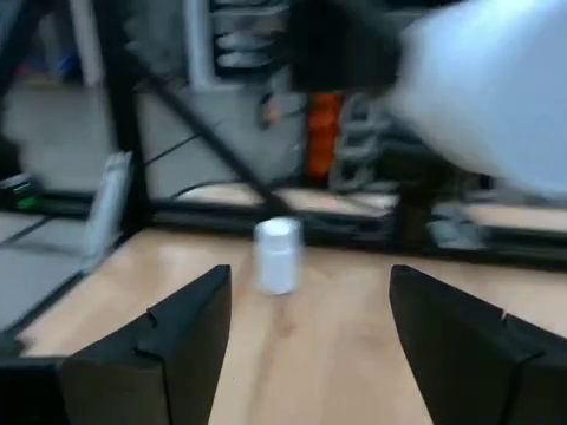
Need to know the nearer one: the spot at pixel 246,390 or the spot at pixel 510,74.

the spot at pixel 510,74

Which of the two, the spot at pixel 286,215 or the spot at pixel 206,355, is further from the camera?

the spot at pixel 286,215

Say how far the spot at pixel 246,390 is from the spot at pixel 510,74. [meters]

roughly 0.282 meters

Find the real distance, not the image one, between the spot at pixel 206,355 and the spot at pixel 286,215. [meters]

roughly 0.400 meters

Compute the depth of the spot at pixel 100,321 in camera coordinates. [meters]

roughly 0.353 meters

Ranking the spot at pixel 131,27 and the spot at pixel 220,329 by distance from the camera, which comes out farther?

the spot at pixel 131,27

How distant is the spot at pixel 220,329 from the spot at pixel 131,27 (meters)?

roughly 0.449 meters

